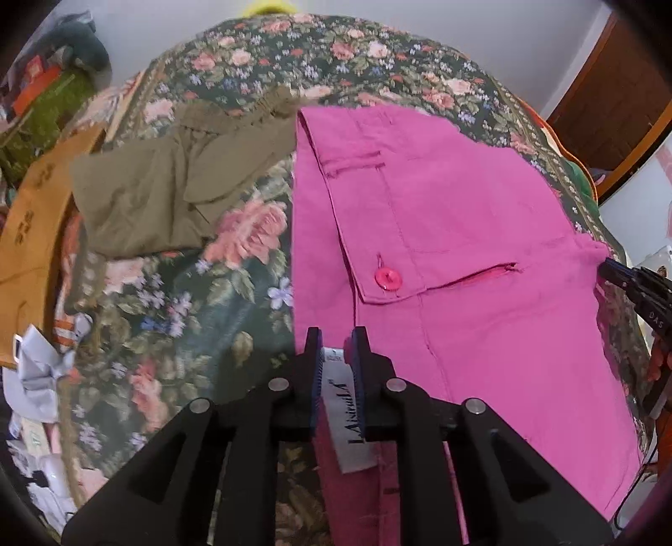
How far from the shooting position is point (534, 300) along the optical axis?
15.7 cm

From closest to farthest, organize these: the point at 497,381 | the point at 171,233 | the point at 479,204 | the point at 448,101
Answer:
1. the point at 497,381
2. the point at 479,204
3. the point at 171,233
4. the point at 448,101

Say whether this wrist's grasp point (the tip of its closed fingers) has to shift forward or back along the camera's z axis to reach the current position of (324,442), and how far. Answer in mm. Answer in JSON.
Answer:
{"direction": "back", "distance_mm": 39}

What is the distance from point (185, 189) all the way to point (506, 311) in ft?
1.085

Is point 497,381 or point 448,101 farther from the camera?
point 448,101

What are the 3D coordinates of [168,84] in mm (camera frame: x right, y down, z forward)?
(-294, -324, 286)

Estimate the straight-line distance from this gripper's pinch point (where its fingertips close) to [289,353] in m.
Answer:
0.028

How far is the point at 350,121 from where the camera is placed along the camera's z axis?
193 millimetres

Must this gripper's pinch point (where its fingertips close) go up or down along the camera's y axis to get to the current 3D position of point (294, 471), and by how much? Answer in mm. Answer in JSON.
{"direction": "down", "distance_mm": 64}

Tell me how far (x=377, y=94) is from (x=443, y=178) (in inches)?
6.79

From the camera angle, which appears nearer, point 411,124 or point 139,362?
point 139,362

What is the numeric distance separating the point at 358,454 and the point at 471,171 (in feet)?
0.809

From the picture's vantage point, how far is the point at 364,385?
76 millimetres

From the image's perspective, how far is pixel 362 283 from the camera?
13.9 centimetres

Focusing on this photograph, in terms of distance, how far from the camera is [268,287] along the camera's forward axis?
15.0 cm

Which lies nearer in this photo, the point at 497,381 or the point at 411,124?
the point at 497,381

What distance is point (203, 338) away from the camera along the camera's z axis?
0.130 metres

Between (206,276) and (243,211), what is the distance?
0.183 feet

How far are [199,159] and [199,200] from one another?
0.065 meters

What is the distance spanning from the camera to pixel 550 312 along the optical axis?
6.11 inches

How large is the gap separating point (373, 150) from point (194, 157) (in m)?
0.220

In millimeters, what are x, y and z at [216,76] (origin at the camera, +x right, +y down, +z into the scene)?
(-211, -338, 318)

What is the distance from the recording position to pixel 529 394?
4.36 inches

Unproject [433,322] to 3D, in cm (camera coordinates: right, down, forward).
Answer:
(5.5, 3.0, 13.9)

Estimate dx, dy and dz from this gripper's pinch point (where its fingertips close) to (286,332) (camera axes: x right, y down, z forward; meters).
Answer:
(-0.028, -0.001, 0.009)

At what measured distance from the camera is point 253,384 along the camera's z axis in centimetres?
12.4

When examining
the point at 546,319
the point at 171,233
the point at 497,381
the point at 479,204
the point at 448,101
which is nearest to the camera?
the point at 497,381
